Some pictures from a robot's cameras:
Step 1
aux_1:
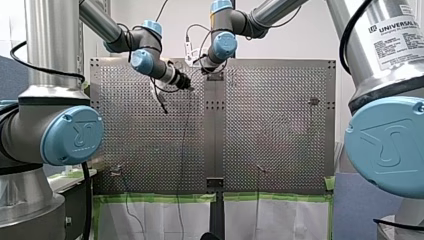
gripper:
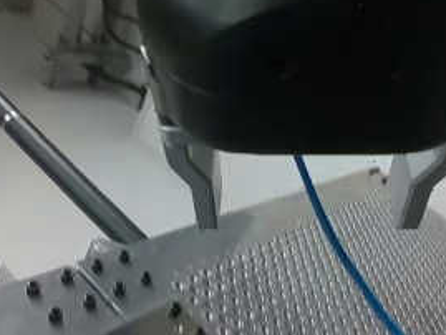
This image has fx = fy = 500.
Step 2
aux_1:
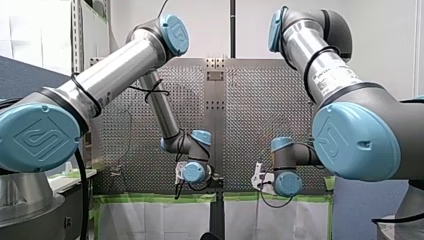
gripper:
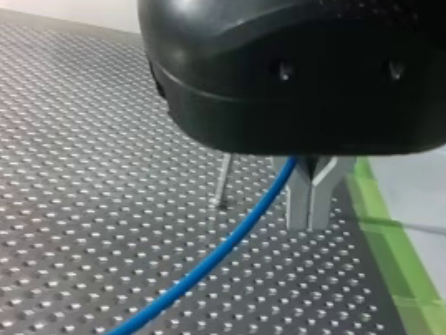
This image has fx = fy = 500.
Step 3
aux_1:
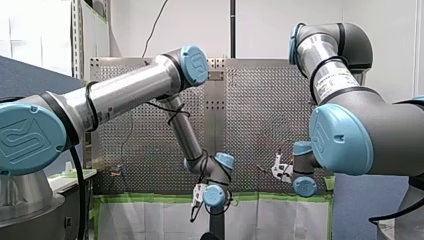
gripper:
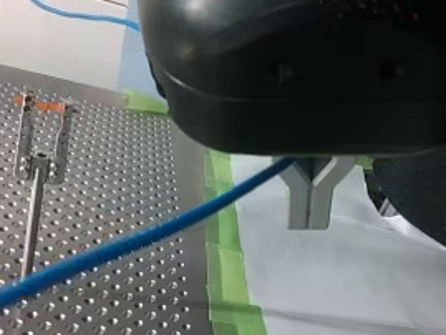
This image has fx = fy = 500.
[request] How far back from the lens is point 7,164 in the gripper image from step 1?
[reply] Around 1.68 metres.
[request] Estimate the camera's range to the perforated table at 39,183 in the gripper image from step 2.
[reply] I'd estimate 0.49 metres.
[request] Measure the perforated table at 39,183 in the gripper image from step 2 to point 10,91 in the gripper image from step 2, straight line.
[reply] Estimated: 0.19 metres.
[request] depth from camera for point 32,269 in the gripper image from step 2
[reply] I'd say 0.39 metres.
